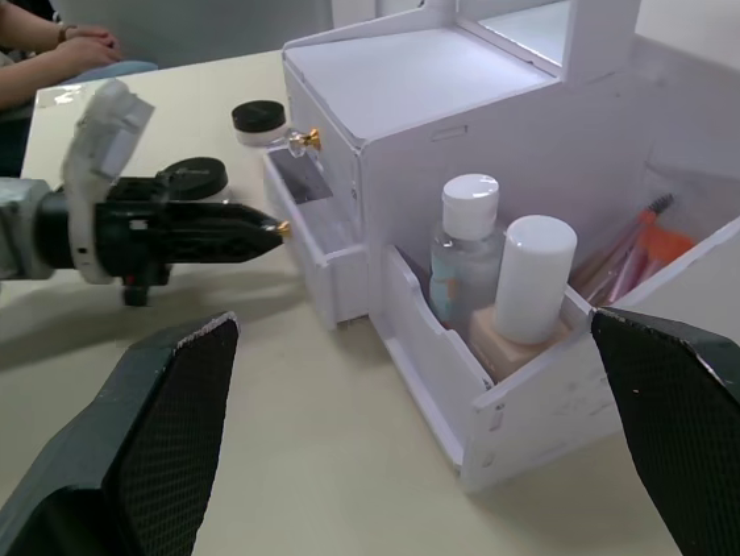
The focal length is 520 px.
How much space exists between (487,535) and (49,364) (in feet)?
0.848

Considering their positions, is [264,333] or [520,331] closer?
[520,331]

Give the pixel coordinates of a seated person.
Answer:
(8, 48)

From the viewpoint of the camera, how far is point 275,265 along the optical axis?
0.361 meters

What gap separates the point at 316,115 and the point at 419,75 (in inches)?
2.45

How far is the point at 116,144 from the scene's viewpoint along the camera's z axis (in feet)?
0.893

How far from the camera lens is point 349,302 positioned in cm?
29.8

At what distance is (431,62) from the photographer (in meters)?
0.310

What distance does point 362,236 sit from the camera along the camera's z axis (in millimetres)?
268

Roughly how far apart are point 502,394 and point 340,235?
154mm

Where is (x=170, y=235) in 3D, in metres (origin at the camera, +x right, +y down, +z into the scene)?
(-0.115, -0.025, 0.300)

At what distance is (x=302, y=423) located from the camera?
263 mm

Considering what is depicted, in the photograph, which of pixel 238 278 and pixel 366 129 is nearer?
pixel 366 129

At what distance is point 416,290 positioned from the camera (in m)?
0.243

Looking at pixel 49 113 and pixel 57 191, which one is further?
pixel 49 113

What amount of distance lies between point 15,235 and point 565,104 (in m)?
0.308

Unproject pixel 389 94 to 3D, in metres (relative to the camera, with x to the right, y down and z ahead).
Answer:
(0.010, -0.098, 0.276)

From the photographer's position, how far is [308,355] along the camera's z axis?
0.298m
